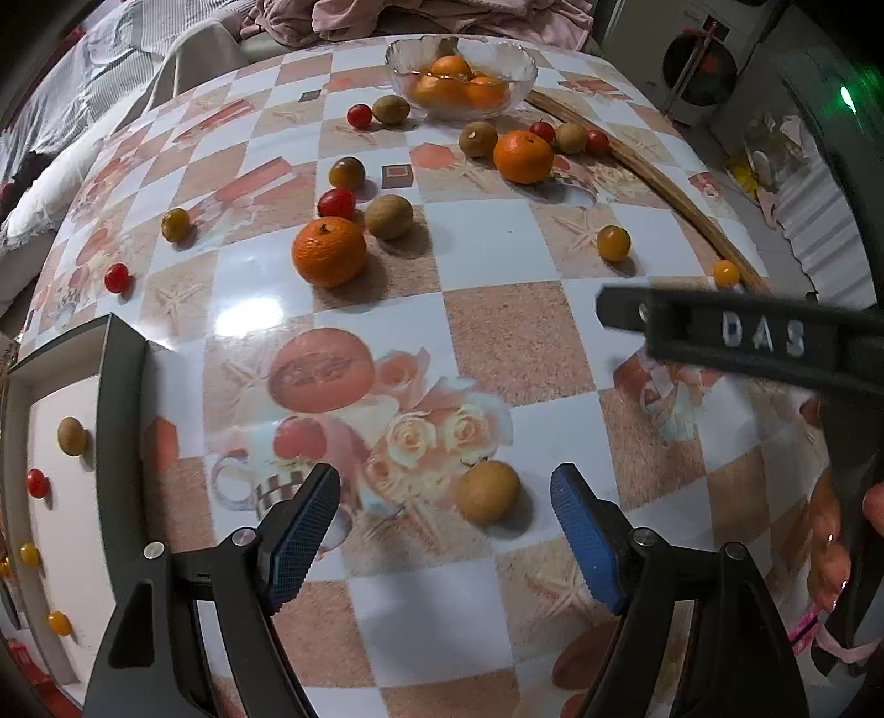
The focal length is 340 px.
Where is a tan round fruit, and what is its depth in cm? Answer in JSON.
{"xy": [486, 495], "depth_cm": 12.0}
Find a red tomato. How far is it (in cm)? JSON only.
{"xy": [338, 202], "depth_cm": 16.2}
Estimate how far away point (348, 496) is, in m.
0.137
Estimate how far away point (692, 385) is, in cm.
16.3
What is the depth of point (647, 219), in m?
0.199
